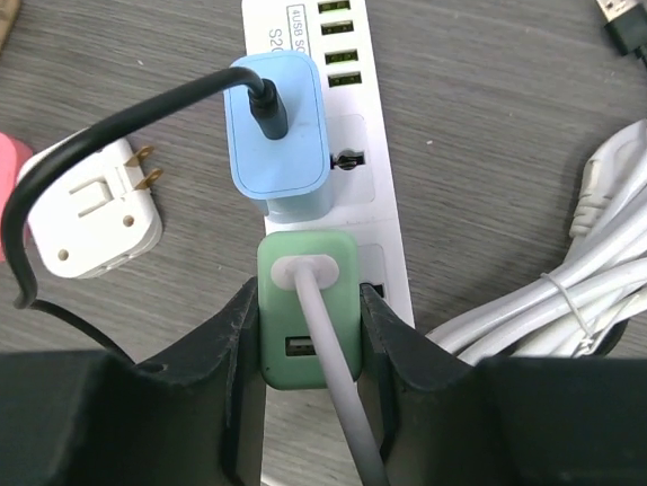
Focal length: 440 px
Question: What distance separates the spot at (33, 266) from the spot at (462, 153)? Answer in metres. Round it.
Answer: Best guess: 0.22 m.

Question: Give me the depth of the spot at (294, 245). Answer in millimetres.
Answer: I'd say 113 mm.

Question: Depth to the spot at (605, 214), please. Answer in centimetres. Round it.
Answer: Depth: 16 cm.

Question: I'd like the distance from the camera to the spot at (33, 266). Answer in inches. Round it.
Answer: Around 9 in.

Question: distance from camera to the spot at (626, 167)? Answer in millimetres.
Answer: Somewhere near 170 mm.

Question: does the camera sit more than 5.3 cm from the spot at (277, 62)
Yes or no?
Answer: Yes.

